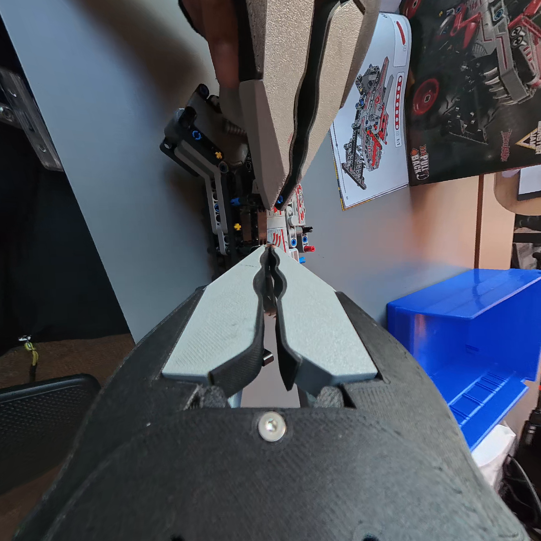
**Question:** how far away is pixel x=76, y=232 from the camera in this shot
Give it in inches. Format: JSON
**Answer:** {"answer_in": 8.7}

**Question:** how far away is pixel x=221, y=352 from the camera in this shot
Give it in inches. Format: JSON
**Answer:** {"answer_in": 2.8}

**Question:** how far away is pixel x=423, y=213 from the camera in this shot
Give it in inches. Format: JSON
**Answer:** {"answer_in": 13.7}

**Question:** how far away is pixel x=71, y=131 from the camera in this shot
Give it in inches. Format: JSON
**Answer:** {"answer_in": 6.0}

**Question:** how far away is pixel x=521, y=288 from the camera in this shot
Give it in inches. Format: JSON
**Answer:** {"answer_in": 12.1}

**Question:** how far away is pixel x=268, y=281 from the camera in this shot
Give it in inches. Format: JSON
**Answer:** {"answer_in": 5.4}

